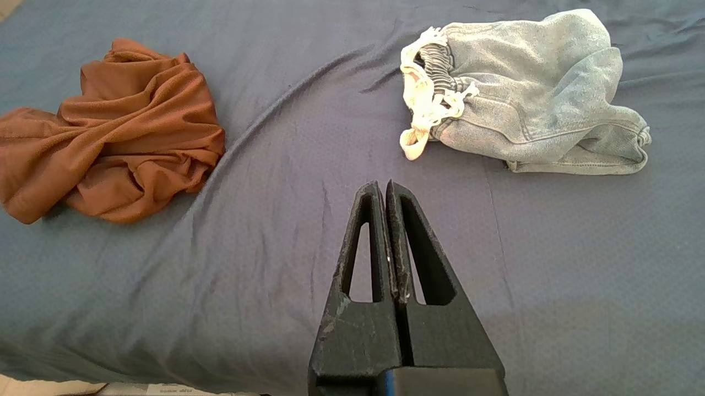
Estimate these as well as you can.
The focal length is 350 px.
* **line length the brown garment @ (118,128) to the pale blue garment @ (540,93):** 45 cm
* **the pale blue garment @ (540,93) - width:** 20 cm
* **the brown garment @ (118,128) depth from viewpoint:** 38 cm
